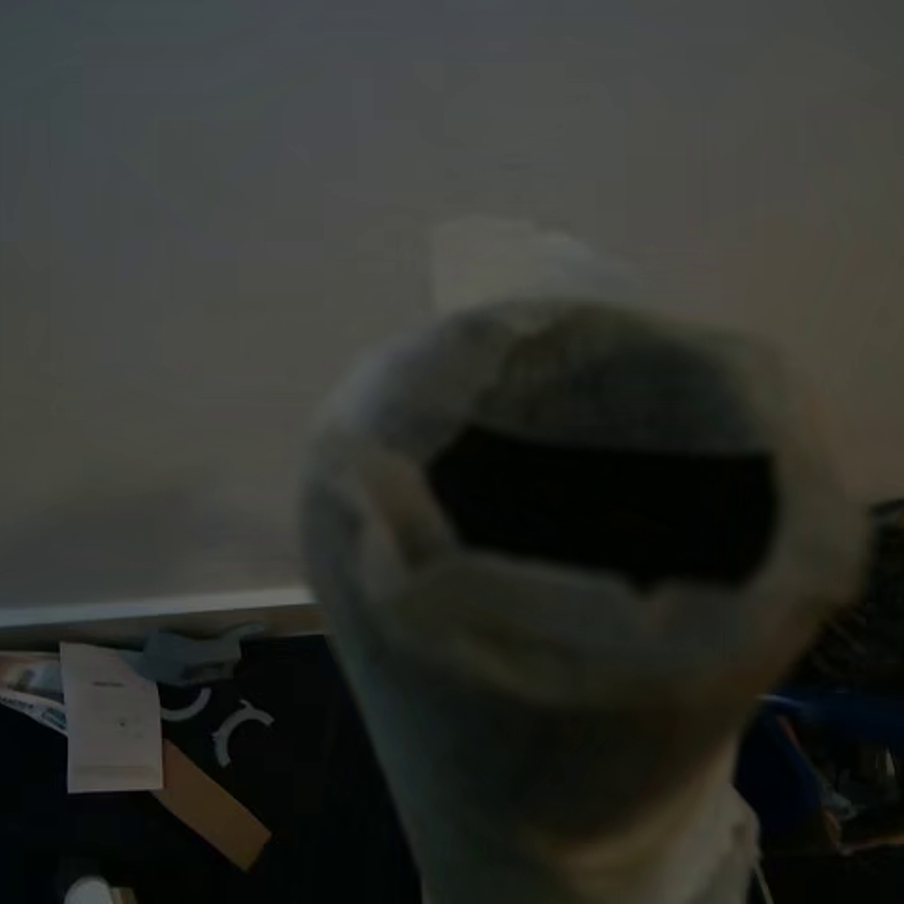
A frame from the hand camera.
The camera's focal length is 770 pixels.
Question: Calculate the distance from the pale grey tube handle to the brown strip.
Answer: 30.0 inches.

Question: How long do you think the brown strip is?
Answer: 4.8 inches.

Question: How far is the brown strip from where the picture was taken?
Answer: 29.3 inches.

